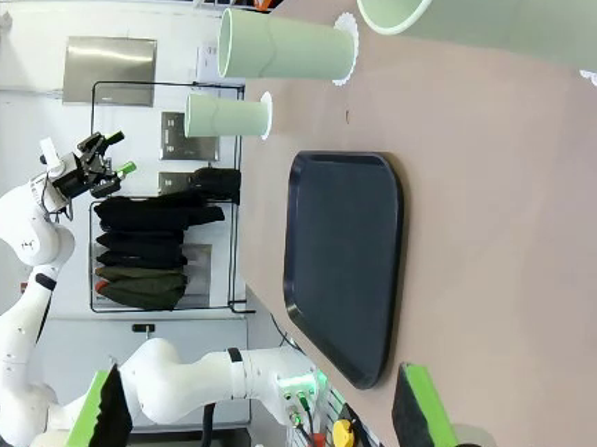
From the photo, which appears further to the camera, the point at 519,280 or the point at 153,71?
the point at 153,71

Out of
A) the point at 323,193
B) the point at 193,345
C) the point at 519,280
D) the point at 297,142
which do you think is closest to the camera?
the point at 519,280

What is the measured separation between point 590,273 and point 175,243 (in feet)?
13.304

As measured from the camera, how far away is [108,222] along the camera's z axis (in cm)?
388.2

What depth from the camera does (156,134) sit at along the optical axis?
416.9cm

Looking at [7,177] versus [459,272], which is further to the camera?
[7,177]

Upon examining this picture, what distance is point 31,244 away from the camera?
0.916 m

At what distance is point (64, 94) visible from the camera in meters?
3.829

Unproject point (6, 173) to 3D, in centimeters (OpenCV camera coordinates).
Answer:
(-247.8, -45.0, 374.3)

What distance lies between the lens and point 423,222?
1.517ft

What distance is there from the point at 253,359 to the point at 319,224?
0.463 m

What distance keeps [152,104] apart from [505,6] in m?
4.254

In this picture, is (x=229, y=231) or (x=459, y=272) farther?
(x=229, y=231)

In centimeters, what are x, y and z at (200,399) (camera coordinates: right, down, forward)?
(-19.8, 36.3, 97.3)

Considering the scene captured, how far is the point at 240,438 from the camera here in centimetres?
481.3

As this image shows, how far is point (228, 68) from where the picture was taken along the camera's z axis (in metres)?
0.562

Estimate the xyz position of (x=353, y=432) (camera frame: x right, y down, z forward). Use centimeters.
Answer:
(10.8, 38.5, 87.0)

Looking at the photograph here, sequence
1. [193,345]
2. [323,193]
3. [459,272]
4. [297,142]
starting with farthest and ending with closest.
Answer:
[193,345] → [297,142] → [323,193] → [459,272]

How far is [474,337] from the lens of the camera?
384 mm

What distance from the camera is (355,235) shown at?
596 mm

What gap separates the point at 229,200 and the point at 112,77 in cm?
148.5

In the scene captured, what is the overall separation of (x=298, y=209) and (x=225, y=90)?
3756mm

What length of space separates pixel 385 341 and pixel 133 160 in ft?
13.071
